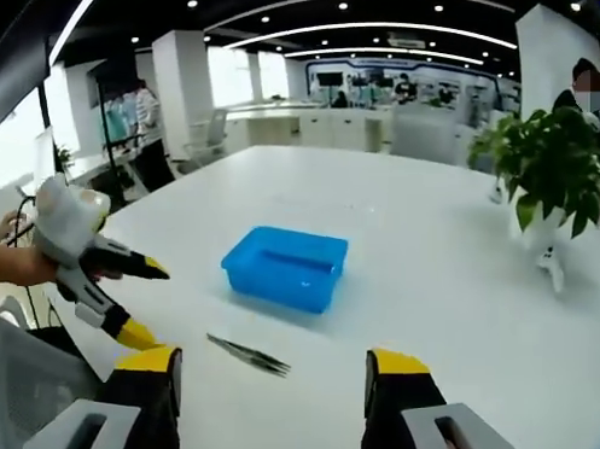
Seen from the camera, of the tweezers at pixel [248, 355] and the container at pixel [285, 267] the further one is the container.
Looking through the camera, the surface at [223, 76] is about 395 centimeters away.
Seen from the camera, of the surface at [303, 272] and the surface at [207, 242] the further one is the surface at [207, 242].
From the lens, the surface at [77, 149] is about 277 centimeters away.
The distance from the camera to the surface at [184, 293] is 37 centimeters.
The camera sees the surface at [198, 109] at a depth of 317 centimeters.
